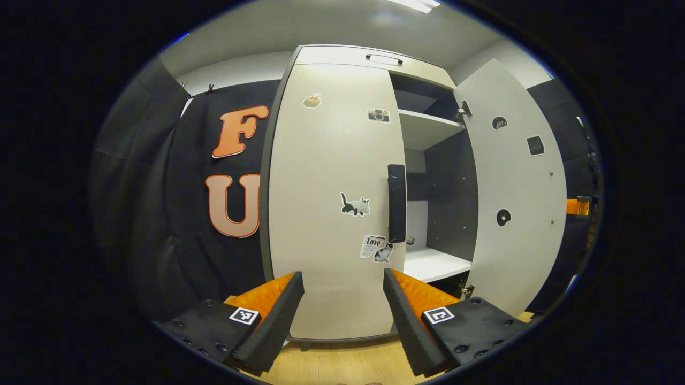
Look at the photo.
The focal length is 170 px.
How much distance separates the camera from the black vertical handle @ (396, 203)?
26.3 cm
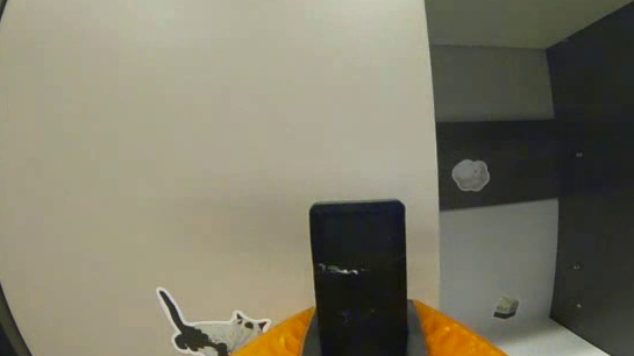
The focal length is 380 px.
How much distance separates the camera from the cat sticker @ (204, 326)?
15.6 cm
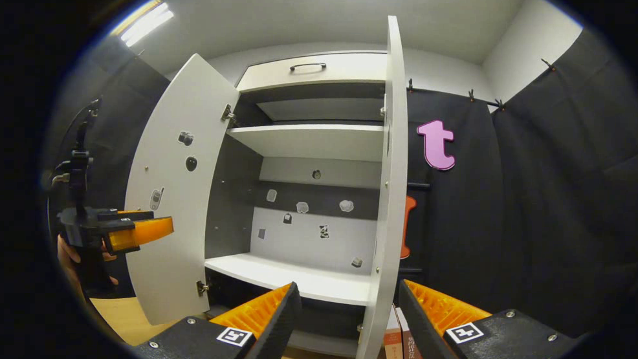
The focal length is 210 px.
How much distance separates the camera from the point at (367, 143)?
55.8 cm
